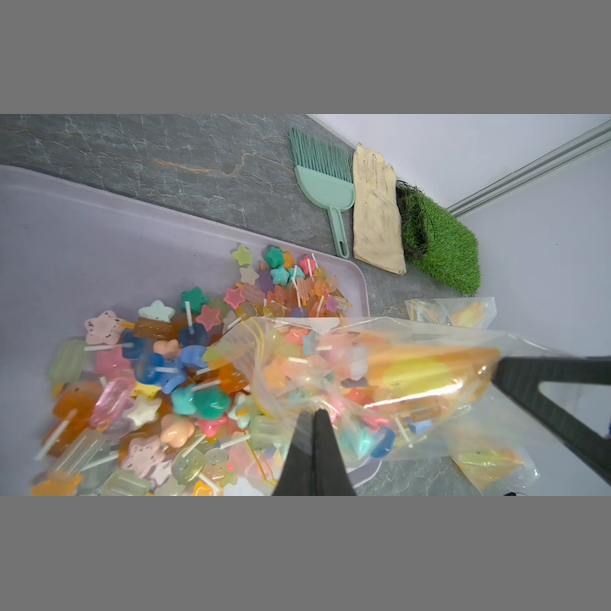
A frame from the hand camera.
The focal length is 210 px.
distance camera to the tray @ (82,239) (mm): 166
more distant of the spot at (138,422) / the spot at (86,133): spot at (86,133)
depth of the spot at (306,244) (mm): 301
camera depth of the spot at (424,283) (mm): 468
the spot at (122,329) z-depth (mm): 168
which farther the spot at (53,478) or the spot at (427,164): spot at (427,164)
